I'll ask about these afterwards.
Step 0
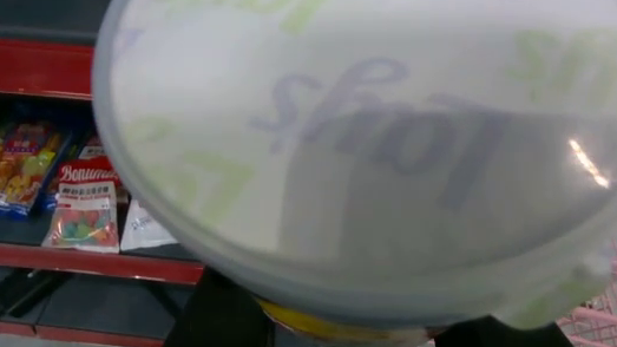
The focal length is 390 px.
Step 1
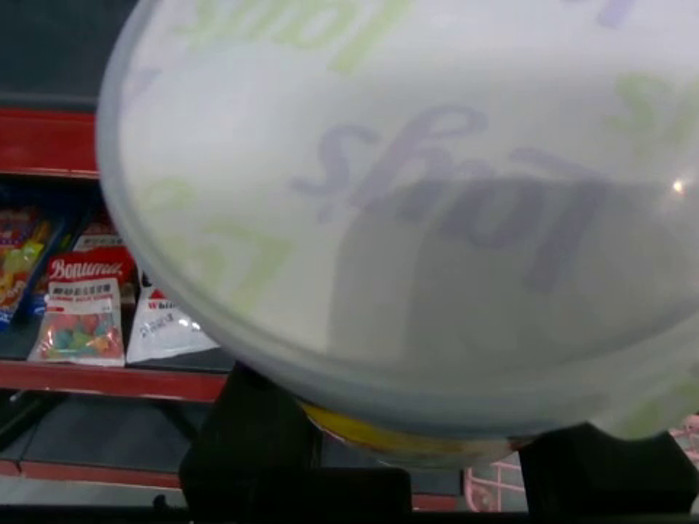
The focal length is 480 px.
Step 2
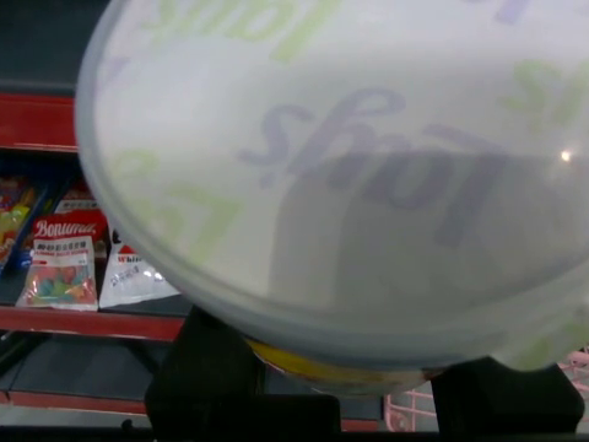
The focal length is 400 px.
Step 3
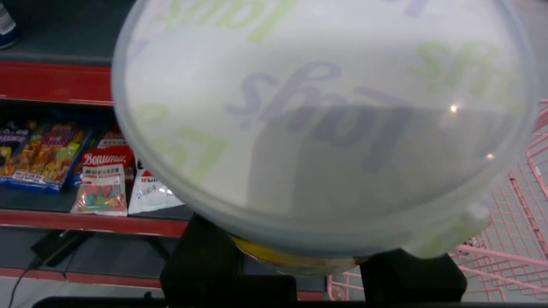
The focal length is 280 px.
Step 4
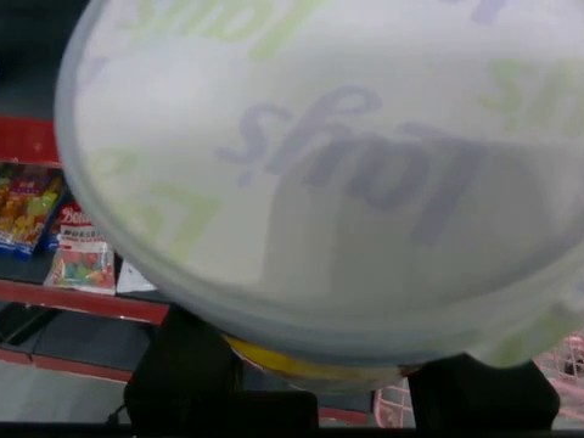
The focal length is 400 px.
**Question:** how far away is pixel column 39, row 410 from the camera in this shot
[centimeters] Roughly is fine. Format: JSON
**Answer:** {"estimate_cm": 104}

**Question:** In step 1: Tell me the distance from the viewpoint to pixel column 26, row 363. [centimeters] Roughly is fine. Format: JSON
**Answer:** {"estimate_cm": 66}

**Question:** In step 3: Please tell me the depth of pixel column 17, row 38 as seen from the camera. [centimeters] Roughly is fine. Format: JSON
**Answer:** {"estimate_cm": 31}

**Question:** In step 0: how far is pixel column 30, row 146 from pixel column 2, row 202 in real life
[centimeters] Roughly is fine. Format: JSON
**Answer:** {"estimate_cm": 12}

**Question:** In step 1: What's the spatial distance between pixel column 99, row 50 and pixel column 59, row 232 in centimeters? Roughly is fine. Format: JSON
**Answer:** {"estimate_cm": 50}

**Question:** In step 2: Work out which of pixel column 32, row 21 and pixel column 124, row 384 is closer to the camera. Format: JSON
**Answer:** {"estimate": "pixel column 32, row 21"}

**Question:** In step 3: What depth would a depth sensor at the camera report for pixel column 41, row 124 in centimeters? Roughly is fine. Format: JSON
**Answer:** {"estimate_cm": 74}

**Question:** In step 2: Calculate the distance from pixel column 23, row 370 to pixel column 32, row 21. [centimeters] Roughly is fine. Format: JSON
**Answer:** {"estimate_cm": 93}

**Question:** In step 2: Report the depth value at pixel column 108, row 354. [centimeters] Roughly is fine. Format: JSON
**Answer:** {"estimate_cm": 100}

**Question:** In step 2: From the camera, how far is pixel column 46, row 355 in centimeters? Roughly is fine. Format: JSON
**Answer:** {"estimate_cm": 100}

